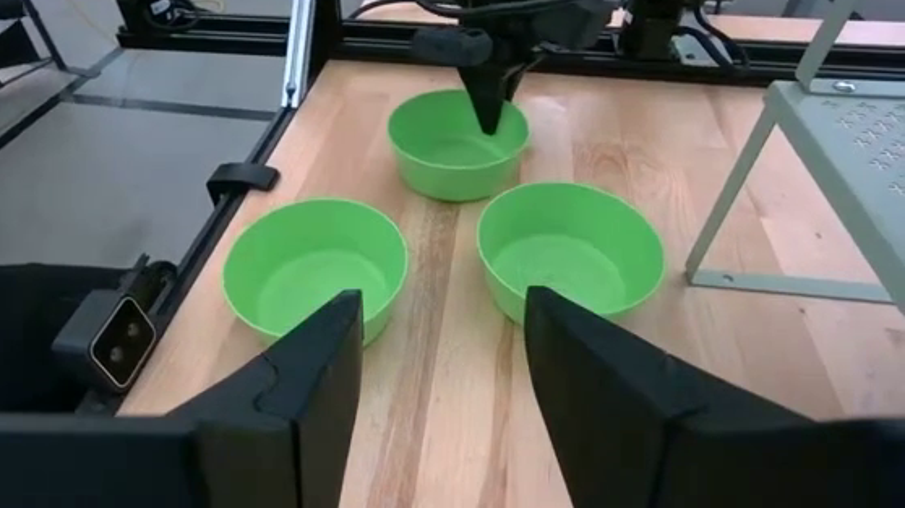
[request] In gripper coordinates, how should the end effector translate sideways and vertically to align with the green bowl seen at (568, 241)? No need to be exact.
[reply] 12 cm right; 10 cm down
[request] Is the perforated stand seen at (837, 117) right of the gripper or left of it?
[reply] right
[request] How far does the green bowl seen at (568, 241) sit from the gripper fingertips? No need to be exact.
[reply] 31 cm
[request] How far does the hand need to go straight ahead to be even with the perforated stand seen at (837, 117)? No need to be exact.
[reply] 15 cm
